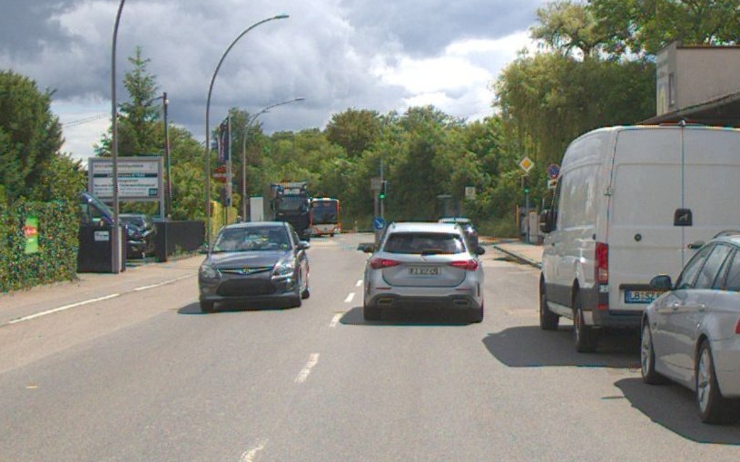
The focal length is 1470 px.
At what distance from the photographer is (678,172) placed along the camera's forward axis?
16.1 m

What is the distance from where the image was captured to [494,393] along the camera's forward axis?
42.2ft

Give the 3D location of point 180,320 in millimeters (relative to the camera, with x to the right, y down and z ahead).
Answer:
(-2922, 1322, 22826)

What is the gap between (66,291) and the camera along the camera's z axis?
107 ft

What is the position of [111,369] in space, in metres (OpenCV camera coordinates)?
(-2.66, 1.36, 15.26)

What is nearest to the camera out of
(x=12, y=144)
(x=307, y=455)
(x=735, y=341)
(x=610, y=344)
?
(x=307, y=455)

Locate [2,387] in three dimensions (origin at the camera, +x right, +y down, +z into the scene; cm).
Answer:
(-345, 139, 1398)

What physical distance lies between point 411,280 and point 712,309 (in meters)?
9.76

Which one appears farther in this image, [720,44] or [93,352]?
[720,44]

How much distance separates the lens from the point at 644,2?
241ft

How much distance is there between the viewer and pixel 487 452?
9.60 meters

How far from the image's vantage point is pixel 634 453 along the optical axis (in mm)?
9616

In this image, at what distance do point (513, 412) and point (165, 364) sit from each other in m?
4.96

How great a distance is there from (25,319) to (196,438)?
15152 mm

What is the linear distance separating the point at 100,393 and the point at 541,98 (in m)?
64.6

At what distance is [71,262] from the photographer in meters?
36.9

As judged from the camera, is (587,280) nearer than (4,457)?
No

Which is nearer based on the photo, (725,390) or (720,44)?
(725,390)

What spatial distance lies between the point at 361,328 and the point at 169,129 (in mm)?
44963

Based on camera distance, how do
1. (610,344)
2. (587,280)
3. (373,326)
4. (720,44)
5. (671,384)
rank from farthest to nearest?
(720,44)
(373,326)
(610,344)
(587,280)
(671,384)

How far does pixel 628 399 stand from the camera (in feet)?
40.9

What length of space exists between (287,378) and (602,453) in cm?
472

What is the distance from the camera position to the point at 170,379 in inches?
545
